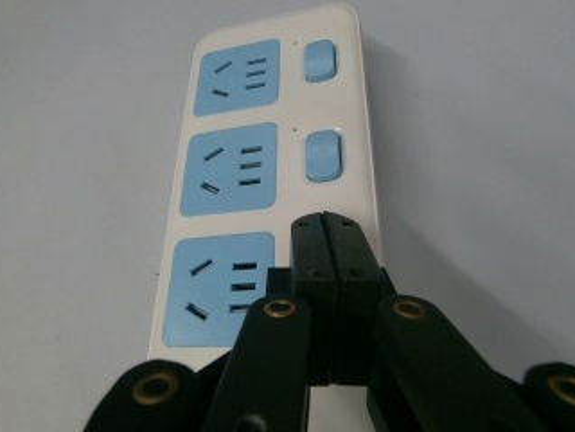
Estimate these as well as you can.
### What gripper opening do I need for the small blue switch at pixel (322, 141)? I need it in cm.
1.1 centimetres

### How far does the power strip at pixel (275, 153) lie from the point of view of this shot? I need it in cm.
13.3 centimetres

